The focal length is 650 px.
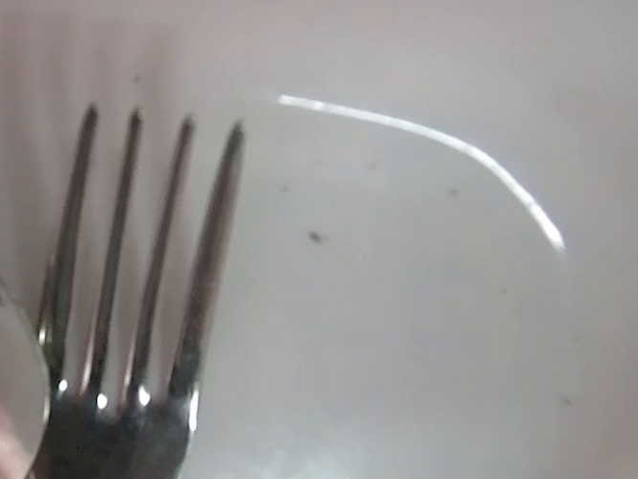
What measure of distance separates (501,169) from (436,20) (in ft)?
0.066

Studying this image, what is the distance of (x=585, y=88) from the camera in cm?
9.6

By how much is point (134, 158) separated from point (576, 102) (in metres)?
0.056

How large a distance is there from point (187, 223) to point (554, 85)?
0.048 meters

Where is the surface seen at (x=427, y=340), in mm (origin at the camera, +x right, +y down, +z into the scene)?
(14, 14, 98)

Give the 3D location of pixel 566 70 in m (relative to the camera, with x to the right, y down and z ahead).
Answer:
(0.028, -0.019, 0.095)

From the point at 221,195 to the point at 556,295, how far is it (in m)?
0.050

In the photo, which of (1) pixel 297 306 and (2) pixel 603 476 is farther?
(2) pixel 603 476

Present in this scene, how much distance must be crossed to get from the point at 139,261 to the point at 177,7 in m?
0.029

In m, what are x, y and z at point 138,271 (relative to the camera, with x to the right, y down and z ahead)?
(-0.023, 0.004, 0.081)

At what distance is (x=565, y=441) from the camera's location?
0.361 feet

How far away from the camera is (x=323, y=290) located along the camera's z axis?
91 millimetres

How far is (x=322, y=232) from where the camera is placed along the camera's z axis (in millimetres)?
89

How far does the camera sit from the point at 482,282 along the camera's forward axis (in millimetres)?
99

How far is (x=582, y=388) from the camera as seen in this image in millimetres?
108

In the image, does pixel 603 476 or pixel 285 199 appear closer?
pixel 285 199

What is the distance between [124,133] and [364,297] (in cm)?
3.9

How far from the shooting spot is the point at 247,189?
0.084m

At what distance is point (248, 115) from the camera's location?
0.082 metres

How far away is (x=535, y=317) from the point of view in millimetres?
103
